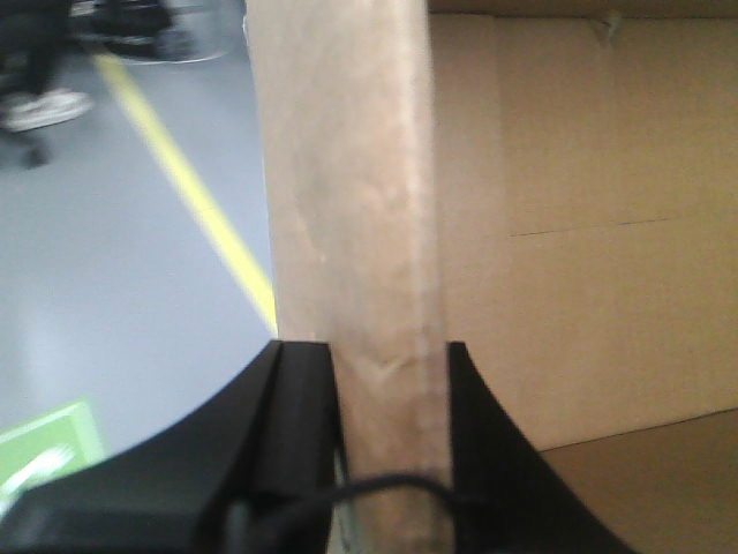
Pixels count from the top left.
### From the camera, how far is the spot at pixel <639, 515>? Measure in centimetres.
27.9 cm.

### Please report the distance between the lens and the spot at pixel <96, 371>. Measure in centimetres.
114.0 cm.

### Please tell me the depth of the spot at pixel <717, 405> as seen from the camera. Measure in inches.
14.7 in.

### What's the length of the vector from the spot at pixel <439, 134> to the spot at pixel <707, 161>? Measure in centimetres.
18.7 cm.

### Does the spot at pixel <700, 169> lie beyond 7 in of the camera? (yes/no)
Yes.

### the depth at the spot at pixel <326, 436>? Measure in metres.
0.090 m.

